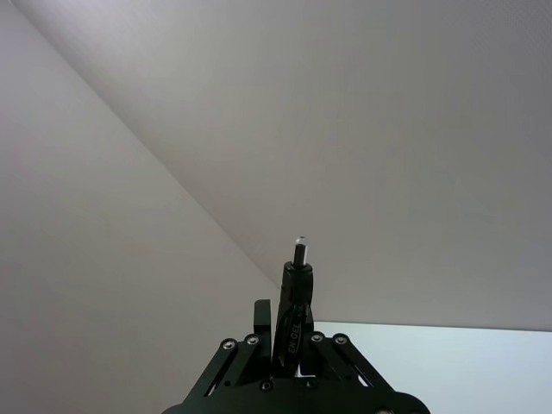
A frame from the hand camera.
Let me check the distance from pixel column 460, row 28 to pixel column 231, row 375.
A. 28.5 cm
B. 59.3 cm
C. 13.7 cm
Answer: A.
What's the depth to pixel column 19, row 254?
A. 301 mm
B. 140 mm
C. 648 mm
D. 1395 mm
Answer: C.
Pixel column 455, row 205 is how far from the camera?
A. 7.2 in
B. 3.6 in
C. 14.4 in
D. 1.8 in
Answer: C.
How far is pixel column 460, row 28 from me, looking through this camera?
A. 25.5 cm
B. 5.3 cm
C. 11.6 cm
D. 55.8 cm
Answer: A.
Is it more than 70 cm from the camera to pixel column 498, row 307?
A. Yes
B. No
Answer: B.
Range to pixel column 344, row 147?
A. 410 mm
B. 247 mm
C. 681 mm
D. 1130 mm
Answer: A.
